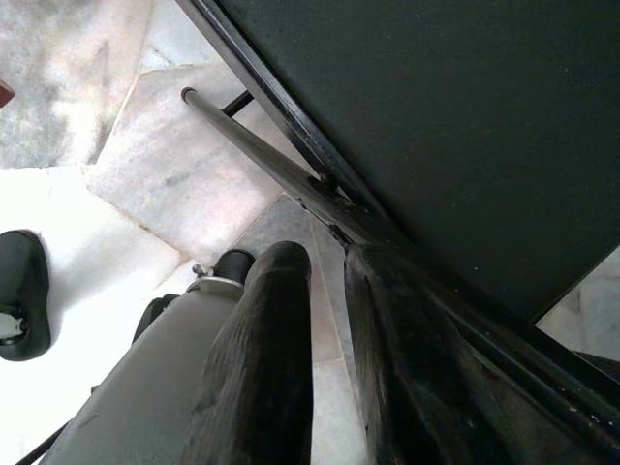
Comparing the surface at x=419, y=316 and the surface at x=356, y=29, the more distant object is the surface at x=356, y=29.
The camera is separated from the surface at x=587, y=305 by 0.726 meters.
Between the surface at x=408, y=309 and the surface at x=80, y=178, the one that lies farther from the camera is the surface at x=80, y=178.
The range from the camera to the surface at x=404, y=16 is 0.229 meters.
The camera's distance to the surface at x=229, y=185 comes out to 0.632 meters.
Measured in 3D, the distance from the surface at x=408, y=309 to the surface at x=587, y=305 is 0.838 meters.
